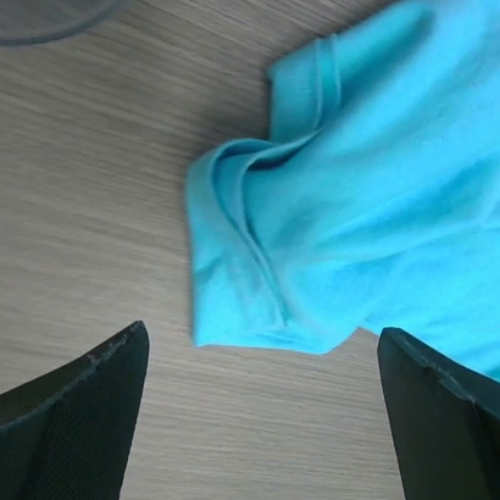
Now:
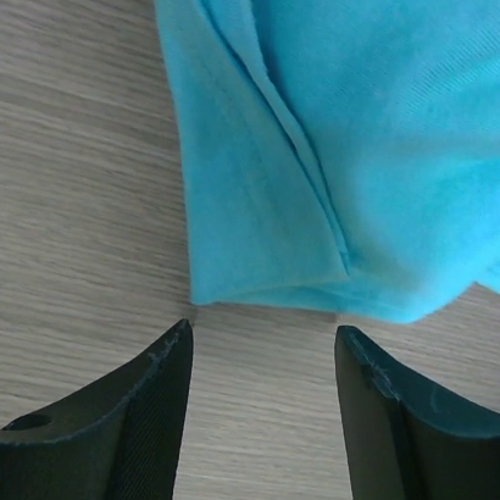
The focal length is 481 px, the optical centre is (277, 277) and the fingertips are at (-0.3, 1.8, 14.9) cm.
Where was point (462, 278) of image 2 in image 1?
[351, 325]
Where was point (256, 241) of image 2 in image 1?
[233, 307]
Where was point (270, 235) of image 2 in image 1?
[241, 304]
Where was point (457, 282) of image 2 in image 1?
[349, 328]
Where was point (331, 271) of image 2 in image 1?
[276, 323]
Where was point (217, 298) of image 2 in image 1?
[209, 342]
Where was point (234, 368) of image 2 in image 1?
[215, 389]
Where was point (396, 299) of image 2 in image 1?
[315, 339]
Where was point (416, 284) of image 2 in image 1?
[325, 330]
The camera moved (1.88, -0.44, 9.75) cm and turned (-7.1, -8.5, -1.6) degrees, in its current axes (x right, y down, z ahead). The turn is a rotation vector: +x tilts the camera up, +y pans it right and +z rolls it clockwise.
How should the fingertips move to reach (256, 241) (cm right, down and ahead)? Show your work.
In image 1: (233, 307)
Lens distortion: small
With the camera's turn undone = (233, 307) rotated by (7.1, 8.5, 1.6) degrees = (305, 247)
Parallax in x = 305 - 256 = 49 px
Pixels from centre = 305 - 277 = 28 px
Depth = (focal length * move right - pixels from centre * move ahead) / parallax = (481 * 1.88 - 28 * 9.75) / 49 = (904.28 - 273) / 49 = 631.28 / 49 = 12.9 cm
Right of the camera = (x - centre x) * depth / focal length = (256 - 277) * 12.9 / 481 = -0.6 cm
Down from the camera = (y - centre y) * depth / focal length = (241 - 277) * 12.9 / 481 = -1.0 cm
Offset = (right, down, depth) - fingertips = (-0.6, -1.0, 12.9) - (-0.3, 1.8, 14.9) = (-0.3, -2.8, -2.0) cm
Would closing now pinch that exact spot? no
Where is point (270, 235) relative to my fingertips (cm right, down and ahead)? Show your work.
In image 1: (241, 304)
Lens distortion: small
With the camera's turn undone = (241, 304) rotated by (7.1, 8.5, 1.6) degrees = (313, 244)
Parallax in x = 313 - 270 = 43 px
Pixels from centre = 313 - 277 = 36 px
Depth = (focal length * move right - pixels from centre * move ahead) / parallax = (481 * 1.88 - 36 * 9.75) / 43 = (904.28 - 351) / 43 = 553.28 / 43 = 12.9 cm
Right of the camera = (x - centre x) * depth / focal length = (270 - 277) * 12.9 / 481 = -0.2 cm
Down from the camera = (y - centre y) * depth / focal length = (235 - 277) * 12.9 / 481 = -1.1 cm
Offset = (right, down, depth) - fingertips = (-0.2, -1.1, 12.9) - (-0.3, 1.8, 14.9) = (0.1, -2.9, -2.0) cm
Would closing now pinch that exact spot? no
